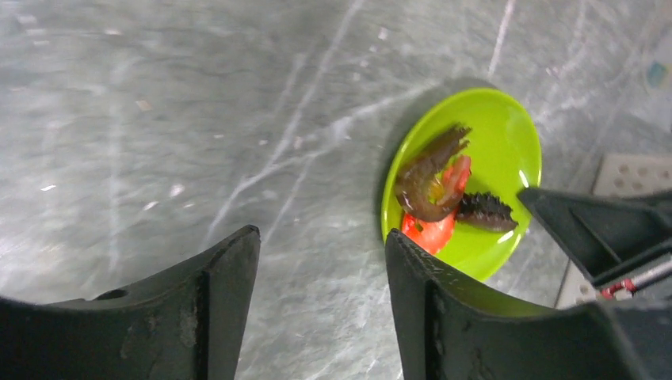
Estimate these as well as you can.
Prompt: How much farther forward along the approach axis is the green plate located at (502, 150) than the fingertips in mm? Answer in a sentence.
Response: I'd say 111 millimeters.

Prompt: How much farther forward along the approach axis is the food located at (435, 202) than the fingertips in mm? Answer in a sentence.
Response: I'd say 58 millimeters.

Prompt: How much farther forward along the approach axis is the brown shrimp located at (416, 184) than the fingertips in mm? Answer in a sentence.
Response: I'd say 62 millimeters.

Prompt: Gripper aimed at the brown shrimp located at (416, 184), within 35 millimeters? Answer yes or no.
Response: No

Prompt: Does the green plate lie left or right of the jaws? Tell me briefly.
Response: My answer: right.

